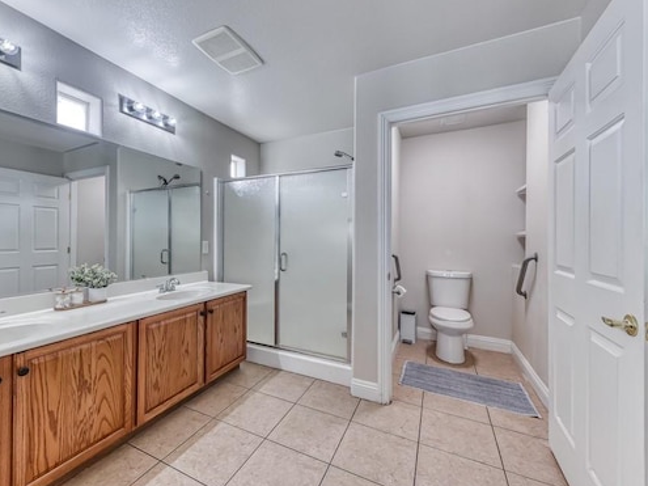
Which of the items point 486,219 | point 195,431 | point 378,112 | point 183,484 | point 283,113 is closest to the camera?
point 183,484

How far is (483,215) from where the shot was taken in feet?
10.9

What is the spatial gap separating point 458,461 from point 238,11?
2761mm

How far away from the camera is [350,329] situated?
2.52 metres

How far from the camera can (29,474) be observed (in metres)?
1.09

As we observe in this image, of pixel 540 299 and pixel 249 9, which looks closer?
pixel 249 9

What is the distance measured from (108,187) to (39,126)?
1.68 feet

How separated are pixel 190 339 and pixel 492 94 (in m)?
2.60

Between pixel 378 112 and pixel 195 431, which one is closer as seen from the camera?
pixel 195 431

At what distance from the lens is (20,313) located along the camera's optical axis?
141cm

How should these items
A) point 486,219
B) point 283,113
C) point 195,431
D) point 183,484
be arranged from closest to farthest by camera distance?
point 183,484 → point 195,431 → point 283,113 → point 486,219

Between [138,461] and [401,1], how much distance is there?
9.41 ft

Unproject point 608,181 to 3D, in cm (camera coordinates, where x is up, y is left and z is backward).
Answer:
(24, -105, -120)

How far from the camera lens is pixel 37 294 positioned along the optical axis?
4.87 ft

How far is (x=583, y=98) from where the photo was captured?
1.40 meters

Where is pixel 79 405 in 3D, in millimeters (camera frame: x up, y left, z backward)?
(-792, 1206, -1270)

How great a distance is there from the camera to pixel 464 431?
1943mm

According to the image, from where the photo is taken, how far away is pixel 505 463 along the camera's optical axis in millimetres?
1707

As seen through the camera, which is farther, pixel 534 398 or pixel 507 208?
pixel 507 208

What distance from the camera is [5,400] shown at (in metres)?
1.01

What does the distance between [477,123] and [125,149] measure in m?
3.40

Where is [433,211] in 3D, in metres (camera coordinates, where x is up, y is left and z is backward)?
(0.38, -1.24, -3.51)

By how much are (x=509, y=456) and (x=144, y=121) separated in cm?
329
